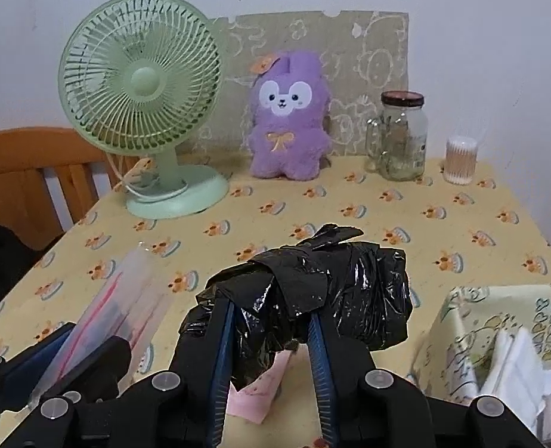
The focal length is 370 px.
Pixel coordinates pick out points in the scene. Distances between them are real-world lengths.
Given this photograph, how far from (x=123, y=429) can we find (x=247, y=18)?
0.675 meters

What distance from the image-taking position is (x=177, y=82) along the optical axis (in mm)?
423

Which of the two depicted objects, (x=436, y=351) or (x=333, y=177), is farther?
(x=333, y=177)

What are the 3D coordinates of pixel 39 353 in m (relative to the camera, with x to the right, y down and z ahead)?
(-0.092, 0.051, 0.116)

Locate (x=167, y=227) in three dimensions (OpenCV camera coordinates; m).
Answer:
(-0.153, 0.005, 0.510)

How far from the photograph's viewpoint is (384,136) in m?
0.560

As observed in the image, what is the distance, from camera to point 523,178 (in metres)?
0.664

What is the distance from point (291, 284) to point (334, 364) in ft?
0.113

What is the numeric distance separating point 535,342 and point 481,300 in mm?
71

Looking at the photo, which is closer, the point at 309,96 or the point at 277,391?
the point at 277,391

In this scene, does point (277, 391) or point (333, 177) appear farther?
point (333, 177)

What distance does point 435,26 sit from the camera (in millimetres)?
551

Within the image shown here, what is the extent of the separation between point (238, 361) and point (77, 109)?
1.363 feet

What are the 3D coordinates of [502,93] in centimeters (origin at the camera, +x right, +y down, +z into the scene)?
(44.5, -25.1, 58.7)

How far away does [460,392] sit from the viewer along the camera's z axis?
15.4 centimetres

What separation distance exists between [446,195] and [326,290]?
0.494m

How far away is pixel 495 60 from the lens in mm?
558

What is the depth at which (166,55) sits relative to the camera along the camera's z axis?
0.400 m

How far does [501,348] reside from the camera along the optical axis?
0.651 feet

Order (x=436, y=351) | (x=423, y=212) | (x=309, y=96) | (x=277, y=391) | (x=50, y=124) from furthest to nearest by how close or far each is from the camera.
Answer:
(x=50, y=124) > (x=309, y=96) > (x=423, y=212) > (x=277, y=391) > (x=436, y=351)

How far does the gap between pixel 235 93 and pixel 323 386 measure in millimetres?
660

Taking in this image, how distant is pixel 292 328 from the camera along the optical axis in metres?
0.114

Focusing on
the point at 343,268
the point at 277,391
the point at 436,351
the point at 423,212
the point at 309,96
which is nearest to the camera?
the point at 343,268
